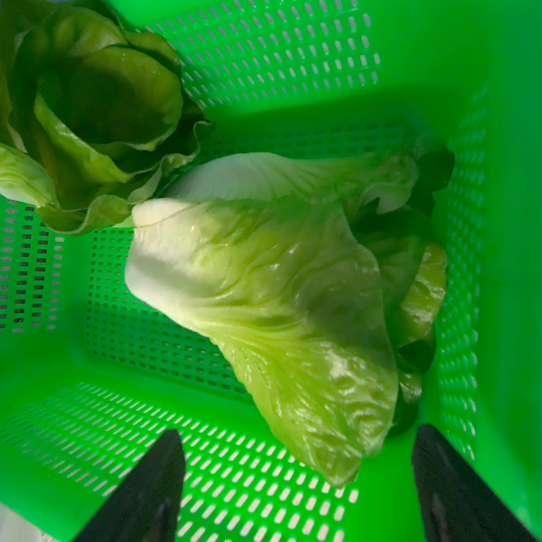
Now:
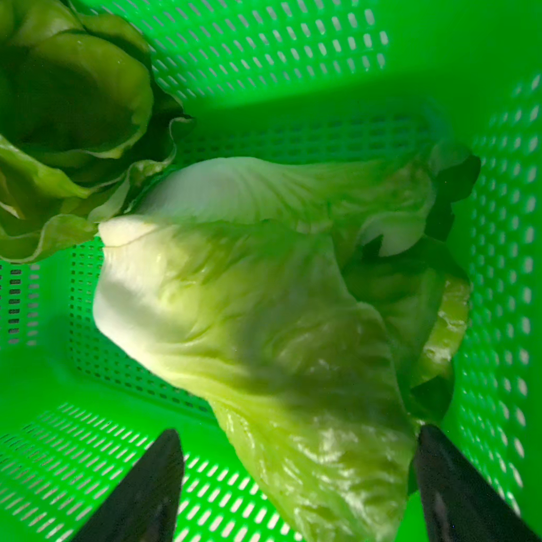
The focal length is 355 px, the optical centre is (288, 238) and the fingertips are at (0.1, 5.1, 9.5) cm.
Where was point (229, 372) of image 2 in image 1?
[253, 315]
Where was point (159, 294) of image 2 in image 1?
[192, 259]
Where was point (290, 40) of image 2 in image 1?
[299, 58]
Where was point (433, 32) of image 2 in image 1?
[415, 54]
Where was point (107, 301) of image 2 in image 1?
[141, 271]
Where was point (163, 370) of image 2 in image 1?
[195, 320]
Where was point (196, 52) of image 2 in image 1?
[219, 67]
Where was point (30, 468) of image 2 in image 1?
[57, 432]
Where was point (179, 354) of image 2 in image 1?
[209, 306]
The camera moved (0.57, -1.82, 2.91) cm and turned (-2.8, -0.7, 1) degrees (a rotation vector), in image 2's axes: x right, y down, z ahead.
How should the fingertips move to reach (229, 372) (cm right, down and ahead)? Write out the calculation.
Match in image 1: (253, 315)
Lens distortion: small
Corrected for the turn = (253, 315) rotated by (2.8, 0.7, -1) degrees = (259, 297)
Parallax in y = 297 - 372 = -75 px
Pixels from centre = 297 - 238 = 59 px
Depth = (focal length * move down - pixels from centre * move ahead) / parallax = (355 * (-1.82) - 59 * 2.91) / (-75) = (-646.1 - 171.69) / (-75) = -817.79 / (-75) = 10.9 cm
Right of the camera ≈ -1.8 cm
Down from the camera ≈ 3.8 cm
Offset = (right, down, depth) - fingertips = (-1.8, 3.8, 10.9) - (0.1, 5.1, 9.5) = (-1.9, -1.3, 1.4) cm
Would closing now pinch that exact spot? no
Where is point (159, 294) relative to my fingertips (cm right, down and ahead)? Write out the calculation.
Match in image 1: (192, 259)
Lens distortion: small
Corrected for the turn = (192, 259) rotated by (2.8, 0.7, -1) degrees = (197, 243)
Parallax in y = 243 - 294 = -51 px
Pixels from centre = 243 - 238 = 5 px
Depth = (focal length * move down - pixels from centre * move ahead) / parallax = (355 * (-1.82) - 5 * 2.91) / (-51) = (-646.1 - 14.55) / (-51) = -660.65 / (-51) = 13.0 cm
Right of the camera ≈ -4.7 cm
Down from the camera ≈ 1.9 cm
Offset = (right, down, depth) - fingertips = (-4.7, 1.9, 13.0) - (0.1, 5.1, 9.5) = (-4.8, -3.2, 3.5) cm
Would closing now pinch that exact spot? no
